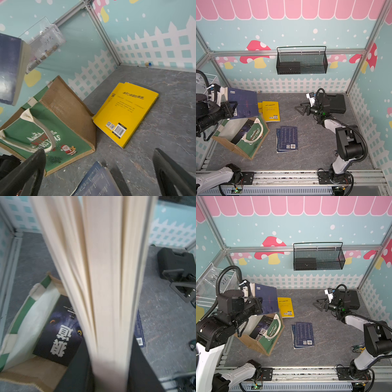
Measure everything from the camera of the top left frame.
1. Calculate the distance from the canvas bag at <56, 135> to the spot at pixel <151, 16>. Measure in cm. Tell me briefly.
distance from the canvas bag at <56, 135> to the spot at pixel <151, 16> is roughly 53.0cm
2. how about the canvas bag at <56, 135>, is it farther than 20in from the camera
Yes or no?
No.
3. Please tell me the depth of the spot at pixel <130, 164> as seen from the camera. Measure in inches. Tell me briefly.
The estimated depth of the spot at pixel <130, 164> from the camera is 11.5in.
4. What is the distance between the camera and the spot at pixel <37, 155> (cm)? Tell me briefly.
Relative to the camera, the spot at pixel <37, 155> sits at a depth of 9.0cm.
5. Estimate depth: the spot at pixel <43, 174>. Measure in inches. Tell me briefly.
The spot at pixel <43, 174> is at a depth of 3.8in.
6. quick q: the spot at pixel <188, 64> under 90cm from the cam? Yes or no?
Yes.
